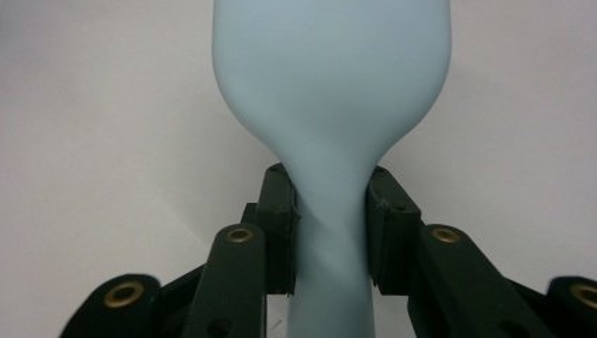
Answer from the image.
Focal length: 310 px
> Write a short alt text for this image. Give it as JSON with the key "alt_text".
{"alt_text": "Black gripper jaws grasping the handle of a pale blue object above a plain light surface"}
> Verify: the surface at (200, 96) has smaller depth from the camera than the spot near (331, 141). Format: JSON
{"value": false}
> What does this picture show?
A black robotic gripper holds a smooth, pale blue object with a narrow handle and a wider end against a plain, light background.
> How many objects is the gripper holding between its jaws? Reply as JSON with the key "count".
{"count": 1}
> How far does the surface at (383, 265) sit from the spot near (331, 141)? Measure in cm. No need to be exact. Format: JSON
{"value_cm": 3}
